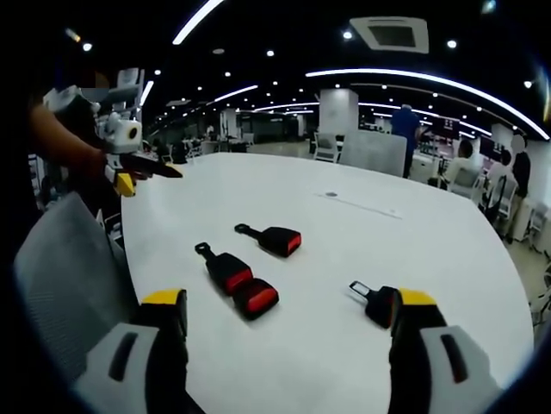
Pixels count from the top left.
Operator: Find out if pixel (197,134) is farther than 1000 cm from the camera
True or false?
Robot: False
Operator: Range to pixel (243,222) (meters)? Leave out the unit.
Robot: 0.426
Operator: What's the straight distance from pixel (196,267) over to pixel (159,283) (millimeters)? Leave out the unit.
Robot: 74
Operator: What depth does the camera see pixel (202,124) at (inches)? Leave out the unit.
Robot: 220.9
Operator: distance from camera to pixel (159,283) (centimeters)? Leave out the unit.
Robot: 23.4
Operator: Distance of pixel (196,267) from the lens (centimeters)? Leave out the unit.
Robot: 27.9
